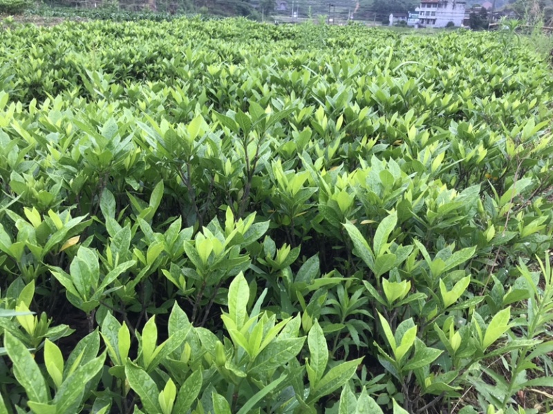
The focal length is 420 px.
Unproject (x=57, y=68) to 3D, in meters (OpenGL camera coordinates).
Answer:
(-2.43, 1.54, -4.64)

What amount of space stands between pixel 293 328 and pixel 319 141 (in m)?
1.48

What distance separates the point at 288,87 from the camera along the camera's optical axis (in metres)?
3.46

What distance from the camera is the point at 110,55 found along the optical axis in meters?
4.80

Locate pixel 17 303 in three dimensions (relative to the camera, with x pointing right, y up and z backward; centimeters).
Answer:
(-74, -28, -119)

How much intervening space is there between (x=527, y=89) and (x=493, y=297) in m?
3.18

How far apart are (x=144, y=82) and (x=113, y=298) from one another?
13.1 feet

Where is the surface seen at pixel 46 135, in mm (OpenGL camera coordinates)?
(-1167, 363, -2119)

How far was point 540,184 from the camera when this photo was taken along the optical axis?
7.67 feet

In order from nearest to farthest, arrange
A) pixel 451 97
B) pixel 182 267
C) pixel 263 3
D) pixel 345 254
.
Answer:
pixel 182 267 → pixel 345 254 → pixel 451 97 → pixel 263 3

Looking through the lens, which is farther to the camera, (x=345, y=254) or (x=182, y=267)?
(x=345, y=254)

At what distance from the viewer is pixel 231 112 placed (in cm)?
232

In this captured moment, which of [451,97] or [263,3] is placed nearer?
[451,97]

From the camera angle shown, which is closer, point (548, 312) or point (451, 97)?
point (548, 312)

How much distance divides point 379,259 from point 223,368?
0.62 metres

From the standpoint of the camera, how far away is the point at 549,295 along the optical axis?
137cm

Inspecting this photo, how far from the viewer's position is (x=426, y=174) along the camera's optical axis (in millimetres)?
1944

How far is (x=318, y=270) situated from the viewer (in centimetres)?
158

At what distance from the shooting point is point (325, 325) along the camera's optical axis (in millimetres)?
1468

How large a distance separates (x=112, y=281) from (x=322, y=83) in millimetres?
2390

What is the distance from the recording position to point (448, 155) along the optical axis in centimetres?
238

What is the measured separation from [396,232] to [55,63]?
4392 millimetres

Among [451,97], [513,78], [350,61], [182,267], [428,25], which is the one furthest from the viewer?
[428,25]
